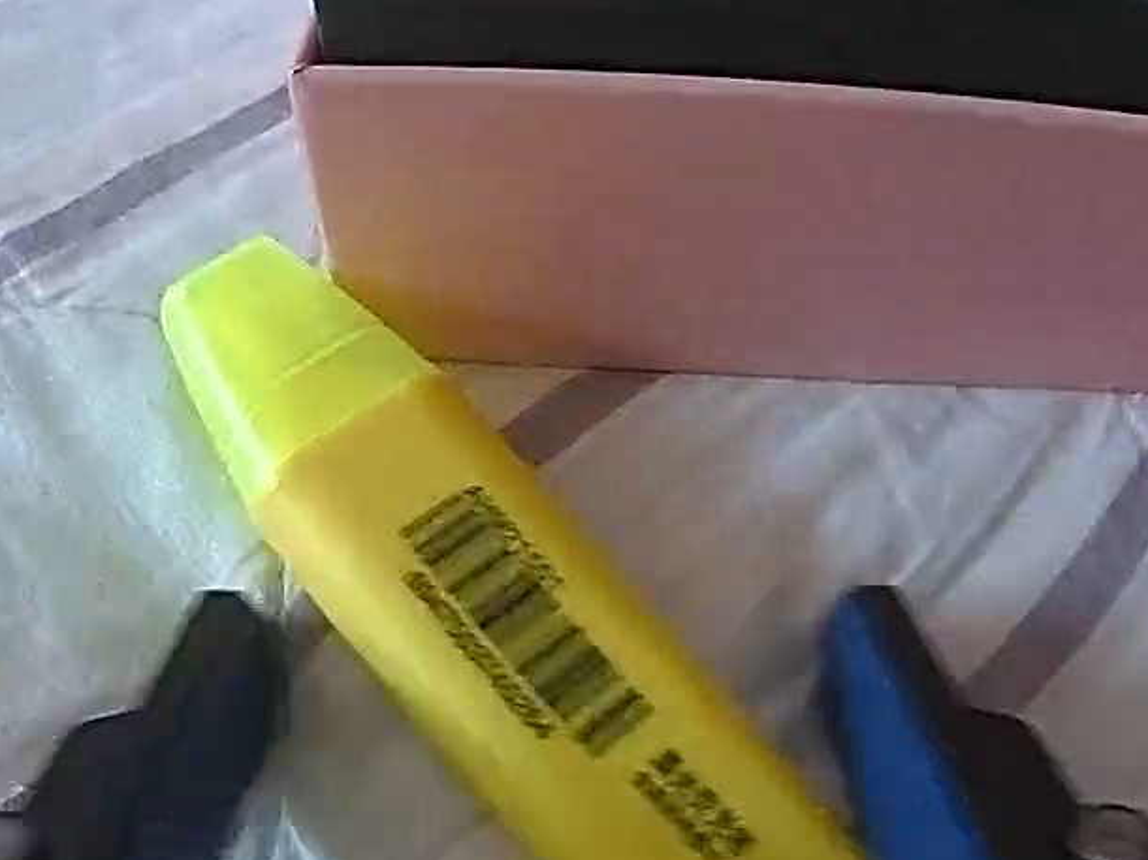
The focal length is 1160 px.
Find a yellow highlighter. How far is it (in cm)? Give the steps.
Location: (445, 561)
Opposite edges: (416, 720), (601, 557)
Apparent span = √((601 - 416)² + (720 - 557)²) = 247 px
Physical span ≈ 2.4 cm
Depth = focal length · physical span / apparent span = 1160 · 2.4 / 247 = 11.3 cm
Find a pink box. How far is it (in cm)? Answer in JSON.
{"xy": [518, 213], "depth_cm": 12.0}
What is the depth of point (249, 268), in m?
0.132
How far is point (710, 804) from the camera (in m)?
0.098
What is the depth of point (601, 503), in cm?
12.8
